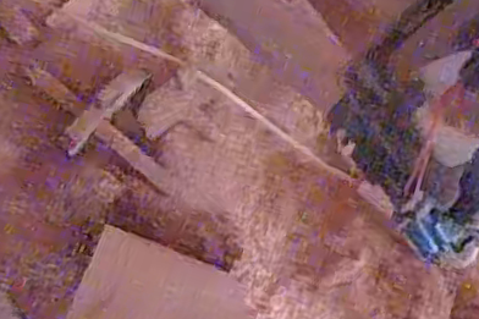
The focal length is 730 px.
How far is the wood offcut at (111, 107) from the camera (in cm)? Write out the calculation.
Edges: (67, 150), (146, 71)
Real span ≈ 17.2 cm
Span in pixels = √((146 − 67)² + (150 − 71)²) = 112 px
Distance from the camera = focal length × real span / span in pixels = 730 × 17.2 / 112 = 112.1 cm
